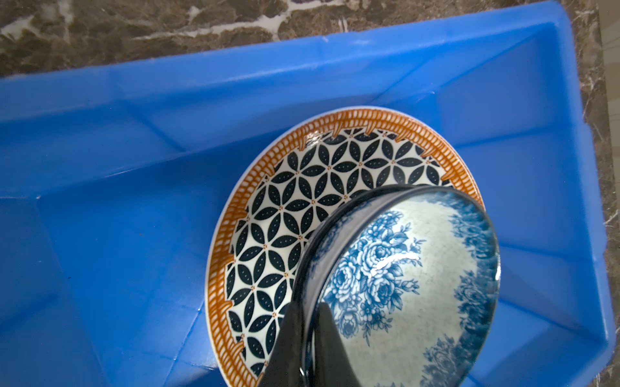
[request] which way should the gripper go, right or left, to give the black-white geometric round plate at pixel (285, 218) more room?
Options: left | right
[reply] right
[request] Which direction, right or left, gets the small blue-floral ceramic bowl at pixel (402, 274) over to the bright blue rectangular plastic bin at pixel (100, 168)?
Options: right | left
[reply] left
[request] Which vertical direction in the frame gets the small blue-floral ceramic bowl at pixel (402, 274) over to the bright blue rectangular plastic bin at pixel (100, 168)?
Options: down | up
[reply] up
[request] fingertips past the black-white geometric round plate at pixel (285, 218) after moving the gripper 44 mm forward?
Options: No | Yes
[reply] No
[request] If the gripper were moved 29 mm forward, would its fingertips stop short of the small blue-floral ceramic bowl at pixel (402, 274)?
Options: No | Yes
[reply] Yes
